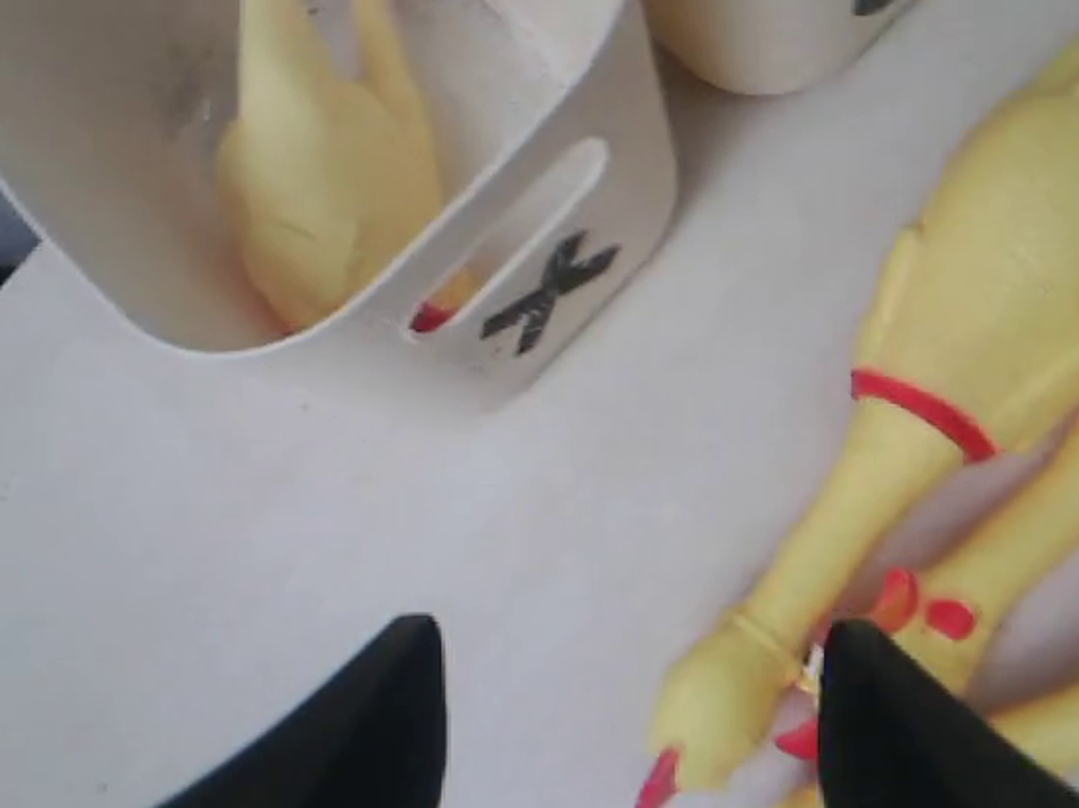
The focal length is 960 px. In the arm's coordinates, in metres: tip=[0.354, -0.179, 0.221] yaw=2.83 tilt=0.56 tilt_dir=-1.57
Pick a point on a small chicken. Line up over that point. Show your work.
Small chicken: pixel (328, 175)
Where the gripper would land: (745, 629)
Offset right in the picture: about -0.139 m
Offset up in the picture: about 0.154 m
Picture right, in the arm's axes = (cos(yaw), sin(yaw)) = (cos(2.83), sin(2.83)) = (-0.952, 0.307)
Picture up, in the arm's axes = (-sin(yaw), cos(yaw)) = (-0.307, -0.952)
Move = offset right * picture right + offset up * picture up = -0.139 * (-0.952, 0.307) + 0.154 * (-0.307, -0.952) = (0.085, -0.189) m
Target = tip + move = (0.354, -0.179) + (0.085, -0.189) = (0.439, -0.368) m
Length of the move = sqrt(0.085^2 + (-0.189)^2) = 0.207 m
Lined up before the move (within 0.02 m)? 0.207 >= 0.02, so no
